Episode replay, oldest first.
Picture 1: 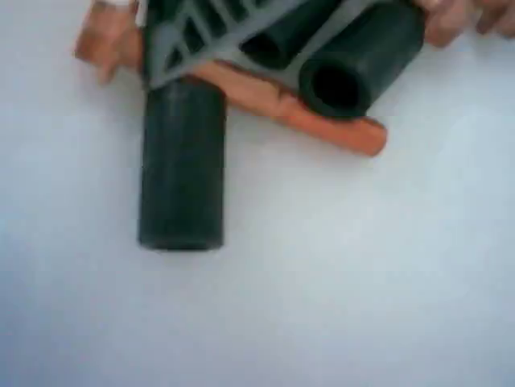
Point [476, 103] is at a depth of 184 mm.
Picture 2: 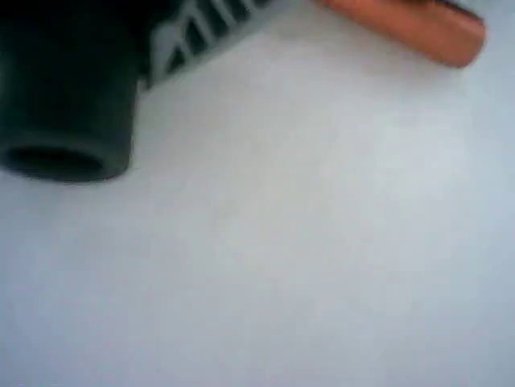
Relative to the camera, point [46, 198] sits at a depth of 151 mm.
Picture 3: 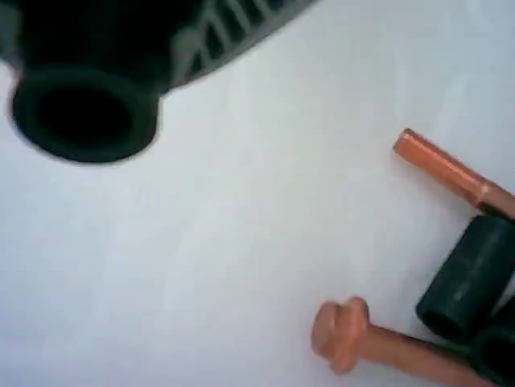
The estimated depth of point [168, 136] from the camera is 233 mm.
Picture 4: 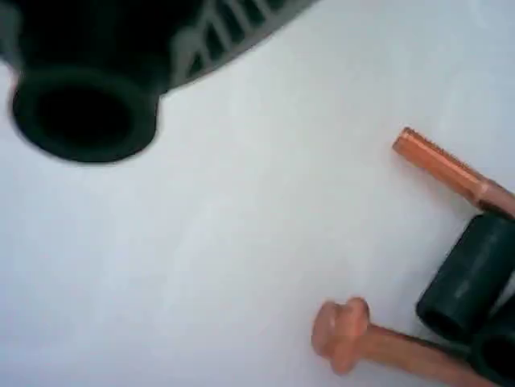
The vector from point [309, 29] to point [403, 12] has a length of 55 mm.
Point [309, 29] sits 216 mm from the camera.
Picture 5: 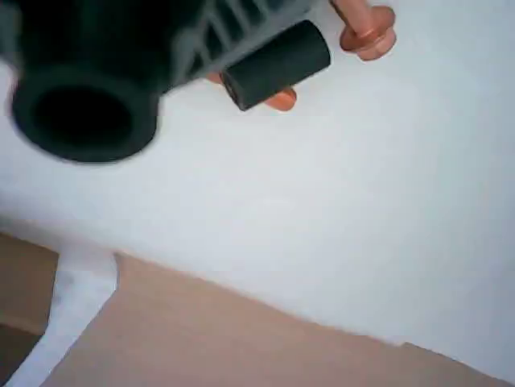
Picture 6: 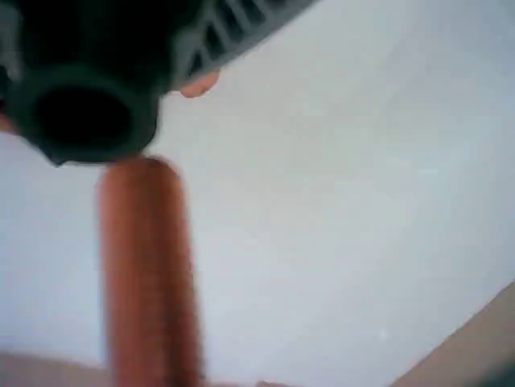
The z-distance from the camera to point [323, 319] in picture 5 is 241 mm.
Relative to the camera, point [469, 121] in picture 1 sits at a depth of 185 mm.
